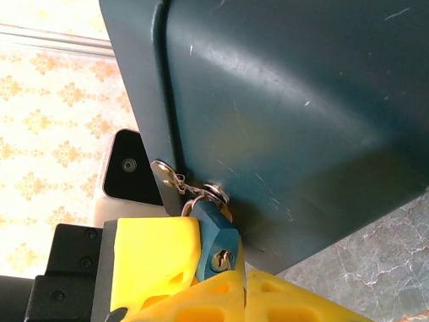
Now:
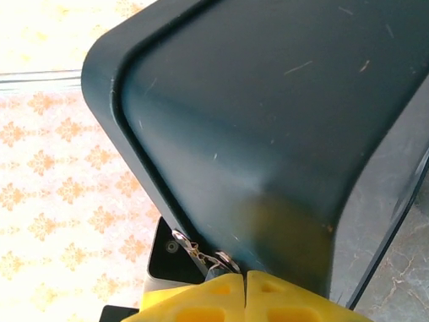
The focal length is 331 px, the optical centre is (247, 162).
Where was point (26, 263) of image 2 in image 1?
out of view
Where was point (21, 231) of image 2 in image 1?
out of view
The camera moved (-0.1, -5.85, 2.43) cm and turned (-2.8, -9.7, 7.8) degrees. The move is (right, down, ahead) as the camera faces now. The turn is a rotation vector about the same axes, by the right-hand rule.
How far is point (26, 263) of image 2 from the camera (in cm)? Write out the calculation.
Same point in image 1: out of view, so can't triangulate
Depth ≈ 67.5 cm
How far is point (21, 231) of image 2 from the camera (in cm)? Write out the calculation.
Same point in image 1: out of view, so can't triangulate
Depth ≈ 68.6 cm
